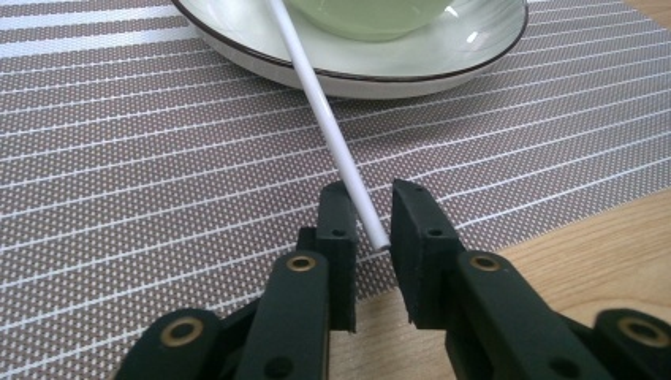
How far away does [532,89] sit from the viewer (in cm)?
18.2

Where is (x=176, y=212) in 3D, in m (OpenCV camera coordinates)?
(-0.056, 0.008, 0.120)

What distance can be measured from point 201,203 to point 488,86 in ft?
0.497

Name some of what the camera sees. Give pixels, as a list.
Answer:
- thin white plastic stick (331, 133)

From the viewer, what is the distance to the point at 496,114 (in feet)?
0.548

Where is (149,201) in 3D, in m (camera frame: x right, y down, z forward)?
(-0.066, 0.004, 0.121)

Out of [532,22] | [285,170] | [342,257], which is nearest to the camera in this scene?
[342,257]

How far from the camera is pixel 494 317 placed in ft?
0.180

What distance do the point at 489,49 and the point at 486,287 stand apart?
0.460ft

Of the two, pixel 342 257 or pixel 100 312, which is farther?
pixel 100 312

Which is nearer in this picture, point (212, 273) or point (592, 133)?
point (212, 273)

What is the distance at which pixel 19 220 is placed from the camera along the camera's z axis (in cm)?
11.2

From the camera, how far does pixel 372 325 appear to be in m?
0.106

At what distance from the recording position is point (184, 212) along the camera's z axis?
4.74 inches

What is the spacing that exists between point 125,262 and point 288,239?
0.170 ft

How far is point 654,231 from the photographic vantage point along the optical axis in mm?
138

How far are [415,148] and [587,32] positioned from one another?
0.174m

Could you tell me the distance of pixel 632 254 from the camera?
0.430 feet
